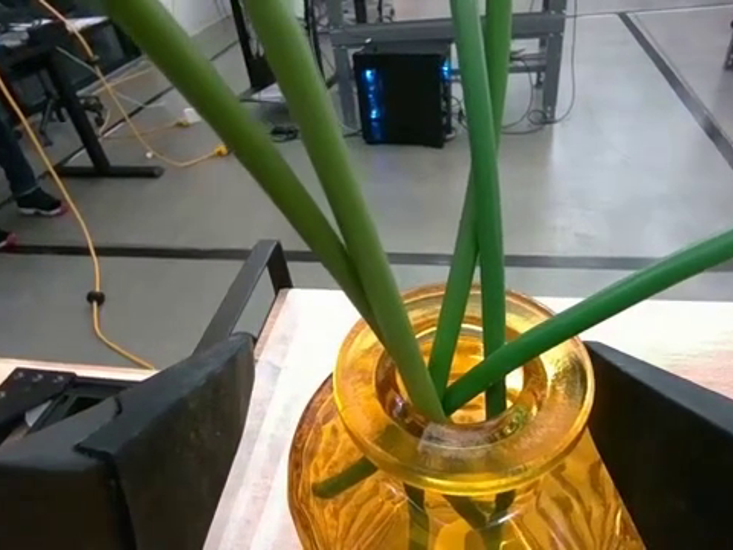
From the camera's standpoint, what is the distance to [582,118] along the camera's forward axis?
2.646 m

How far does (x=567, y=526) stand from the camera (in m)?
0.091

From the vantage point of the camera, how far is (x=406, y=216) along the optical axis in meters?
2.148

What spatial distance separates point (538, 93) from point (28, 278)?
108.74 inches

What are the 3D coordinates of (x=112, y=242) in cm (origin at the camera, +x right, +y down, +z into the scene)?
(-116.3, -15.0, 228.2)

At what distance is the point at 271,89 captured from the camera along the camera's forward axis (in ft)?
10.281

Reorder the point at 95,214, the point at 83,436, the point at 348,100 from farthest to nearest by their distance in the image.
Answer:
the point at 348,100 → the point at 95,214 → the point at 83,436

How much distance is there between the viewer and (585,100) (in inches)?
111.23

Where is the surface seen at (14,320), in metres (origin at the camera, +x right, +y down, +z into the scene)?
(-1.368, 0.175, 1.934)

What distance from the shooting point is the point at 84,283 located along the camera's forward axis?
6.773 ft

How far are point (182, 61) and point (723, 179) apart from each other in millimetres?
2547

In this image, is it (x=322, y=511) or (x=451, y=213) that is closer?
(x=322, y=511)

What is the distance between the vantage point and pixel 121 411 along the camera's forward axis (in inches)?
2.76

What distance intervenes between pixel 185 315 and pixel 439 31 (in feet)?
5.812

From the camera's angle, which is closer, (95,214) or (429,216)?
(429,216)

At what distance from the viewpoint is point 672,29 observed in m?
3.519

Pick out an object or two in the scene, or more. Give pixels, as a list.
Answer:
- yellow glass vase (458, 443)

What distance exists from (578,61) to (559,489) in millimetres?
3799
